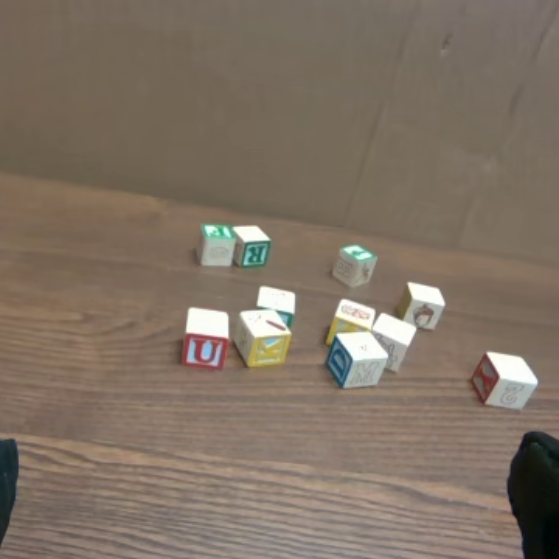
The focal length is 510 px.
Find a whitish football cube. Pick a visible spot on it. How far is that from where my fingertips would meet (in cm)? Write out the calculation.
Where the fingertips would meet: pixel (238, 459), depth: about 9.5 cm
Whitish football cube: pixel (506, 382), depth: about 37.2 cm
Forward = object depth - fingertip depth = 37.2 - 9.5 = 27.7 cm
Right of the fingertips: about 19.6 cm
Down from the fingertips: about 4.2 cm
Total distance = sqrt(forward^2 + right^2 + down^2) = sqrt(27.7^2 + 19.6^2 + 4.2^2) = 34.2 cm
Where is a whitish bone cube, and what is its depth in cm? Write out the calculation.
Position in the image: (423, 303)
Opposite edges: (403, 298), (442, 313)
Apparent span = sqrt((442 - 403)^2 + (313 - 298)^2) = 42 px
Physical span: about 3.7 cm
Distance = focal length * physical span / apparent span = 510 * 3.7 / 42 = 44.9 cm
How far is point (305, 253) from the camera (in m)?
0.55
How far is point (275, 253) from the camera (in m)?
0.54
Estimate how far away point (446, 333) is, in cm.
46.1
